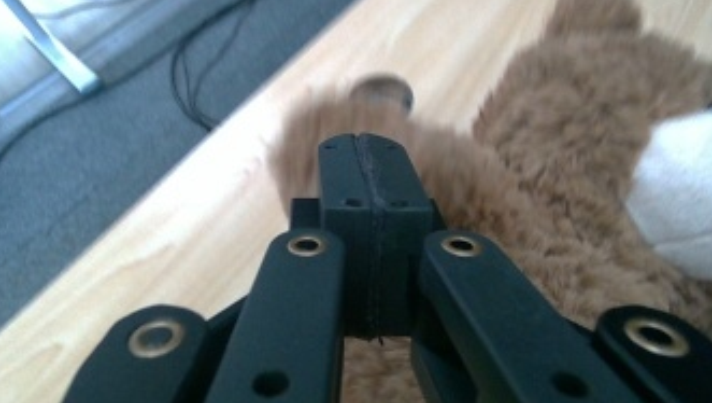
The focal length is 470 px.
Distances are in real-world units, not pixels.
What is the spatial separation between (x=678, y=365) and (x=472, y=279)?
0.026 meters

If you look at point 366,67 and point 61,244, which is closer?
point 366,67

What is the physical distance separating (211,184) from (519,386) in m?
0.294

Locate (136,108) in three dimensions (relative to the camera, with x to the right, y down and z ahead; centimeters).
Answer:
(-62.0, -26.2, 127.0)

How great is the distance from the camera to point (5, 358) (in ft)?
0.888

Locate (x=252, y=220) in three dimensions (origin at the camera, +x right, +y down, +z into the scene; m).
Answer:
(-0.067, 0.012, 0.301)

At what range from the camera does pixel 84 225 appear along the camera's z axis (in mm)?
1091

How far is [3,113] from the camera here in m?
1.322

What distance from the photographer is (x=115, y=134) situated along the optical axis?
1228mm

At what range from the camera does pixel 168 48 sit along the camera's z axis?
1386 millimetres

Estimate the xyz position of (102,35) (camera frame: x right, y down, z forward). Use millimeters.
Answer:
(-836, -546, 1459)

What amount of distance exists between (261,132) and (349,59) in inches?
3.71

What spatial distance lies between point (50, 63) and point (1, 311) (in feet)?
2.693

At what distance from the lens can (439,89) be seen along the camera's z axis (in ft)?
1.118

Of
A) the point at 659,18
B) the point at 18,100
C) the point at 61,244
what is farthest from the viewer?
the point at 18,100

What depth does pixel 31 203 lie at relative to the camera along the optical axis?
1.142 m

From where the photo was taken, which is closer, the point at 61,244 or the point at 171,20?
the point at 61,244

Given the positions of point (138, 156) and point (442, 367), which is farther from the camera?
point (138, 156)

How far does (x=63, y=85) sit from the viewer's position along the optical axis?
4.453 feet

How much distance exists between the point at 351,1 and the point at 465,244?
4.788 ft

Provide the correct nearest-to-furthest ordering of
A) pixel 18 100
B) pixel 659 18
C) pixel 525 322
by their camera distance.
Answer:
1. pixel 525 322
2. pixel 659 18
3. pixel 18 100

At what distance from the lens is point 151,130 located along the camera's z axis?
1223 mm

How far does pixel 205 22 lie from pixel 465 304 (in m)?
1.563
